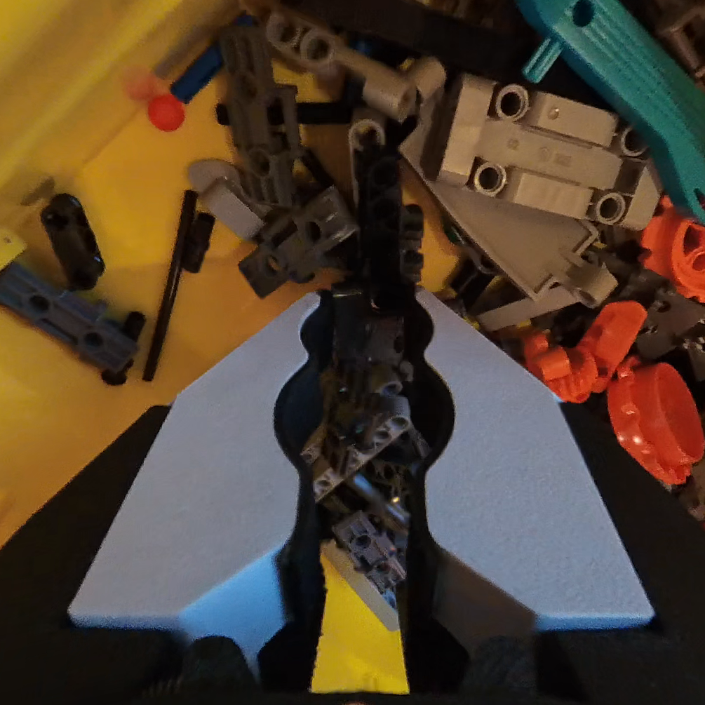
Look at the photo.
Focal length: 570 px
I'm trying to figure out if the spot at pixel (x=212, y=358) or the red ball-ended pin at pixel (x=165, y=110) is closer to the camera. Which? Answer: The red ball-ended pin at pixel (x=165, y=110) is nearer.
what is distance of the thin black axle at pixel (x=169, y=285) to the camera Answer: Its depth is about 15.5cm.
Guess how far the dark grey beam at pixel (x=63, y=313) is from the lens. Answer: Roughly 15.7cm from the viewpoint.
What depth does the camera see the black beam at pixel (x=377, y=198) at? Answer: Depth: 12.4cm.
Is the distance from the camera to the spot at pixel (x=162, y=628) smaller than the distance from the camera to the spot at pixel (x=518, y=233)? Answer yes or no. Answer: yes
Of the spot at pixel (x=501, y=338) and the spot at pixel (x=201, y=231), which one is farther from the camera? Answer: The spot at pixel (x=501, y=338) is further.
need distance the black beam at pixel (x=377, y=198) to the red ball-ended pin at pixel (x=165, y=110) Answer: About 5.2cm.
Tell me how far into the scene the spot at pixel (x=532, y=605) sits, measured from the camera. Answer: Around 6.4cm.
